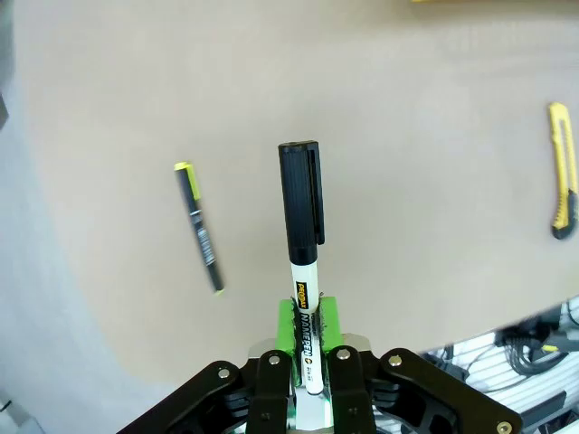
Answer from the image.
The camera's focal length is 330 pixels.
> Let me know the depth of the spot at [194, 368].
About 36.4 cm
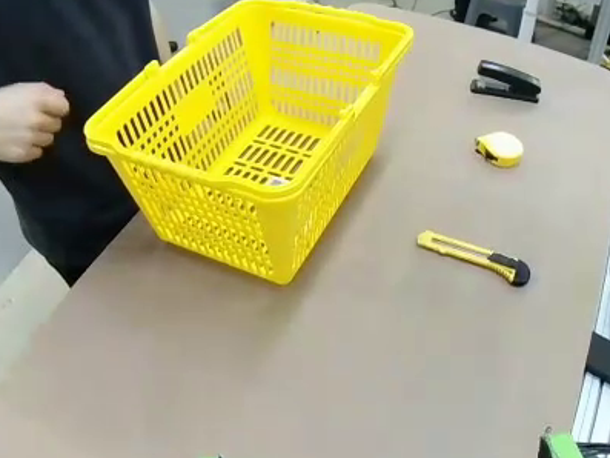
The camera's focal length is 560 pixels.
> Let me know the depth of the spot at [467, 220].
About 70.2 cm
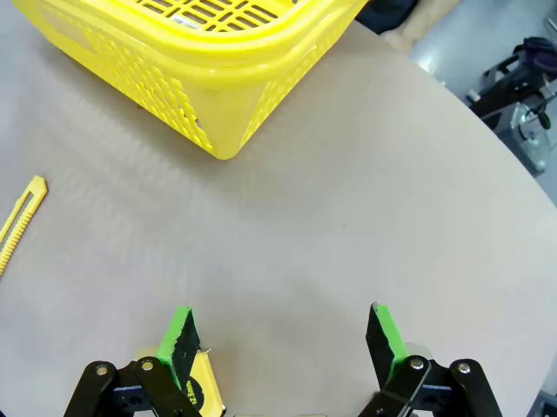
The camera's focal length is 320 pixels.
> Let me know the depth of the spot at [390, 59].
About 31.3 cm
